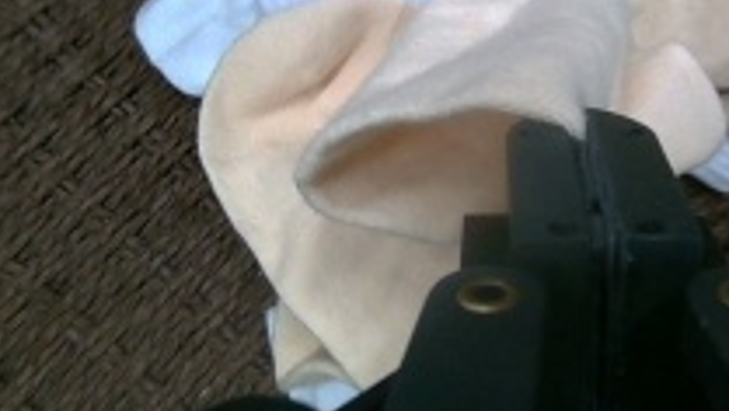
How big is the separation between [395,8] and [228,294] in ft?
0.307

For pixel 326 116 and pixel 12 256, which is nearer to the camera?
pixel 326 116

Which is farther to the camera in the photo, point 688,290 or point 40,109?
point 40,109

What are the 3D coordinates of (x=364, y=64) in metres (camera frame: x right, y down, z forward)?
(0.000, -0.037, 0.201)

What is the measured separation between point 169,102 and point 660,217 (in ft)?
0.568

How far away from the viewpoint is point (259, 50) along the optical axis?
0.196 m

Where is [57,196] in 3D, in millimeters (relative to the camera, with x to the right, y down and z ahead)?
(-82, -3, 226)

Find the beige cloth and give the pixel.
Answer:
[462,109]

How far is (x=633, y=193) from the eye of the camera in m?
0.085

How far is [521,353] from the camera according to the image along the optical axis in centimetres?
6.4

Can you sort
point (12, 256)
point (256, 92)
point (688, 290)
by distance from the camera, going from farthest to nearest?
point (12, 256) > point (256, 92) > point (688, 290)

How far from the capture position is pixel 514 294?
0.072 metres

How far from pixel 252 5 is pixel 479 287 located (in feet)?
0.511

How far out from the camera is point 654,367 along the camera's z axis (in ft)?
0.262

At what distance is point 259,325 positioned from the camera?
228 millimetres

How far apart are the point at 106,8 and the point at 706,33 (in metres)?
0.175

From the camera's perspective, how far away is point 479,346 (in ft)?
0.214

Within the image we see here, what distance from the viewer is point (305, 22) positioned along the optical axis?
7.77 inches
